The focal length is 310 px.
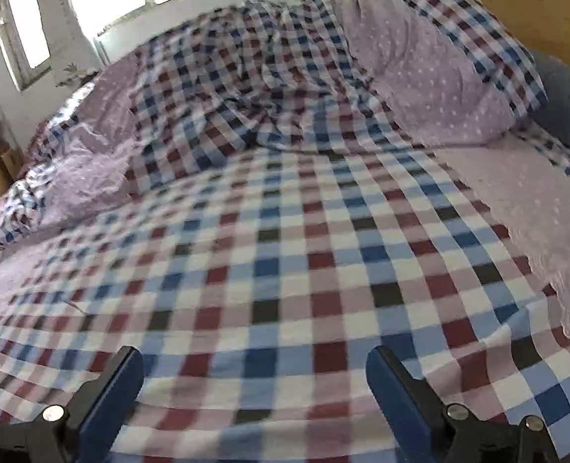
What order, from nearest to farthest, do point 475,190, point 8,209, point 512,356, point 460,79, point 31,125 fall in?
point 512,356
point 475,190
point 460,79
point 8,209
point 31,125

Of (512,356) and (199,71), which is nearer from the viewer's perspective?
(512,356)

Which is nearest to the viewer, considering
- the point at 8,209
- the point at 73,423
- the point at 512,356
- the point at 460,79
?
the point at 73,423

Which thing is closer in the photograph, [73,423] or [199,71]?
[73,423]

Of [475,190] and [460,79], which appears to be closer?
[475,190]

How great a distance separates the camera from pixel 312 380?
18.7cm

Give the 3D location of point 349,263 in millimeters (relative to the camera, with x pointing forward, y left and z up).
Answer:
(270, -58, -28)

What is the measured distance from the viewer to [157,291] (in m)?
0.287

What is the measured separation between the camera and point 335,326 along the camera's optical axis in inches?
8.62

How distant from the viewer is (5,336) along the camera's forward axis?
0.889ft

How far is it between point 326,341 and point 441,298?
10.1cm

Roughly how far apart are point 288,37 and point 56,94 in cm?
109.0

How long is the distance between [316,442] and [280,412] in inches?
1.49

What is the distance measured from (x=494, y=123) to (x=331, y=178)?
350mm

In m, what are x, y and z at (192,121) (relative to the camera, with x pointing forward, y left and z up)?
(0.568, 0.180, 0.225)

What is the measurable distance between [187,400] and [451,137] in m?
0.535

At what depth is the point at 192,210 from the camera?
411mm

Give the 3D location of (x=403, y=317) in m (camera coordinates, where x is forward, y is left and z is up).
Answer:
(0.215, -0.092, -0.063)

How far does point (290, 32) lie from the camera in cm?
66.0

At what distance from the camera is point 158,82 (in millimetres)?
634

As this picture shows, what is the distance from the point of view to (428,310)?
21.4 cm

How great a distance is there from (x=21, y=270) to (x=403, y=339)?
644mm

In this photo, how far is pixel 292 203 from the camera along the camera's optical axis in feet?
1.219
